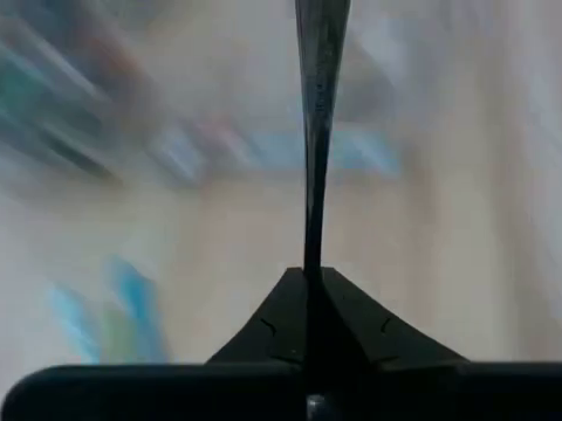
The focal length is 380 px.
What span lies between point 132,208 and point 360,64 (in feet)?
0.703

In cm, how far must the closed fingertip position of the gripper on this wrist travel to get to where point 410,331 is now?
4.4

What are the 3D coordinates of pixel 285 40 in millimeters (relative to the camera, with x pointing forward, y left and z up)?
(334, -3, 150)

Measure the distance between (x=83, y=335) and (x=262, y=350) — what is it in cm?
25.7

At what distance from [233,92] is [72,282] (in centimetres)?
20.2

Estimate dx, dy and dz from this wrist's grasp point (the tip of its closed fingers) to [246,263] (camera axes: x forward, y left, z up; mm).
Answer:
(147, 31, -16)

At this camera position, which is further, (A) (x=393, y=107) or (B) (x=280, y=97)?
(B) (x=280, y=97)

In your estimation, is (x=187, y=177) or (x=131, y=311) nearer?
(x=131, y=311)

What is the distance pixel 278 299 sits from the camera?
8.3cm

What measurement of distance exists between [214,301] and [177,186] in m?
0.101

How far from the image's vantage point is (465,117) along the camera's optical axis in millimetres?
256

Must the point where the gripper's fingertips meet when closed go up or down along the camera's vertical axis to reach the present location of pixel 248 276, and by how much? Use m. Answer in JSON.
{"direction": "down", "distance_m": 0.024}

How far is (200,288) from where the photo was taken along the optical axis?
0.258m

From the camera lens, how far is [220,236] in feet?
0.886

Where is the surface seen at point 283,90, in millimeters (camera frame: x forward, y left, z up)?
(310, -2, 98)

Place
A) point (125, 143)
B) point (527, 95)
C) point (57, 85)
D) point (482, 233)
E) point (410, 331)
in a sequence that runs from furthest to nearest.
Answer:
1. point (125, 143)
2. point (57, 85)
3. point (527, 95)
4. point (482, 233)
5. point (410, 331)

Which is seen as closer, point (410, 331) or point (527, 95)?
point (410, 331)

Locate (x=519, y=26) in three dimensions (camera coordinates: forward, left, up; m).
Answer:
(0.274, -0.170, 0.132)

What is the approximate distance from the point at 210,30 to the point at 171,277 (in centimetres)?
24.5

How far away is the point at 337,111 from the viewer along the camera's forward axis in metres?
0.287

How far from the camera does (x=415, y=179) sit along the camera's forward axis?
24.8cm

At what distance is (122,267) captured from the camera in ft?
0.926

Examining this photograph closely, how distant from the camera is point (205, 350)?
23.9 centimetres

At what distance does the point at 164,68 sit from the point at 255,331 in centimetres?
35.2

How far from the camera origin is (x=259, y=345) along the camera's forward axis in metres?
0.063

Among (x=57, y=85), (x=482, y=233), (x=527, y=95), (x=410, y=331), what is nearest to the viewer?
(x=410, y=331)

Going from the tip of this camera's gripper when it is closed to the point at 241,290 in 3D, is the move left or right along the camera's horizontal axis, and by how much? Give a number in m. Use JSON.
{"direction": "left", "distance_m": 0.033}
